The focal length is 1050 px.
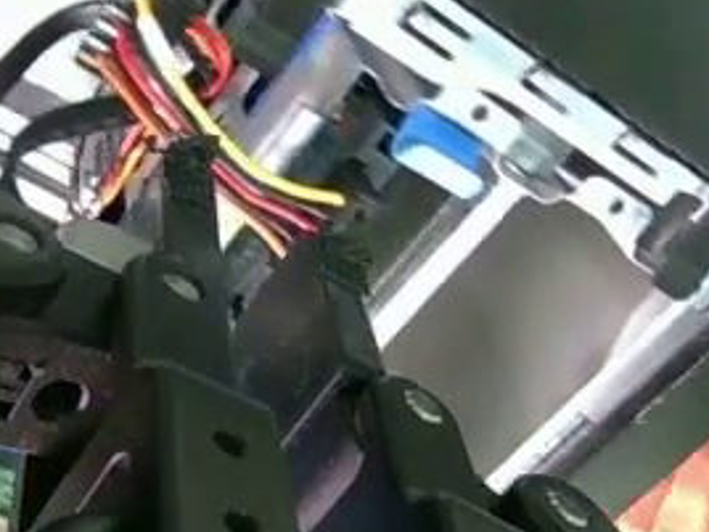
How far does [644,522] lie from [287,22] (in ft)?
1.191

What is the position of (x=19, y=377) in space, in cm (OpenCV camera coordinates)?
(-3.6, 1.2, 10.8)

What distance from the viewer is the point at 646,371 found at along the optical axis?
0.736ft

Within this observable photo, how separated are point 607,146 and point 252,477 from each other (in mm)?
124

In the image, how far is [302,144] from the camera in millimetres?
204

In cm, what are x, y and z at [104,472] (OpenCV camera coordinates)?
(-2.3, 1.9, 9.6)

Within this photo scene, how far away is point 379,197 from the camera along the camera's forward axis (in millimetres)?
200

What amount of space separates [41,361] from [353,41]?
0.385ft

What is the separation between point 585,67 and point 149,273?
92 millimetres

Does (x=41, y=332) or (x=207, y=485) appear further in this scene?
(x=41, y=332)

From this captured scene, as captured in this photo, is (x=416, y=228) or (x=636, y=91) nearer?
(x=636, y=91)

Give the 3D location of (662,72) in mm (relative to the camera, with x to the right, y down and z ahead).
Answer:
(49, -31, 183)

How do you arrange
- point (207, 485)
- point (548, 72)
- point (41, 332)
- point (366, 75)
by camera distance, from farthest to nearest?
point (366, 75) → point (548, 72) → point (41, 332) → point (207, 485)

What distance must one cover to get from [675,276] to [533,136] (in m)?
0.038

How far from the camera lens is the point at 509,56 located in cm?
18.0

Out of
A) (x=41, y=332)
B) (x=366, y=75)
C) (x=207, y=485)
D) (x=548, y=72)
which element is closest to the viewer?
(x=207, y=485)

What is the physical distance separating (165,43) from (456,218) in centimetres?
6.7

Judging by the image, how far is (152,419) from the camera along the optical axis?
3.54 inches

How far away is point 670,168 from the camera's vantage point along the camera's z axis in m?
0.199

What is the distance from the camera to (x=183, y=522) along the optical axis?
77 mm

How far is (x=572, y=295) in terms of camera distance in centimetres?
27.3

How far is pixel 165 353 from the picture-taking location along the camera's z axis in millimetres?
105

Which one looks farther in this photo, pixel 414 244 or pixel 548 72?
pixel 414 244
